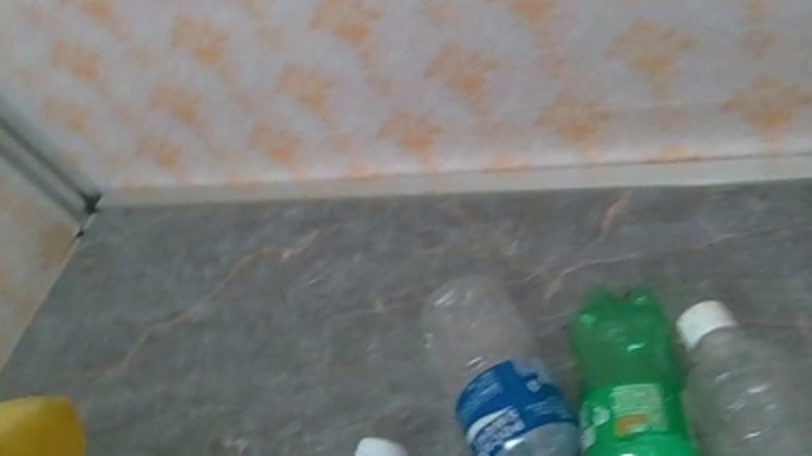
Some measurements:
Question: Which of the image's two halves, right or left, should you print if you want the white cap seen at <711, 315> in the print?
Answer: Right

Question: Viewing the camera frame correctly, on which side of the gripper is the green plastic bottle seen at <639, 445>, left or right?
Answer: Right

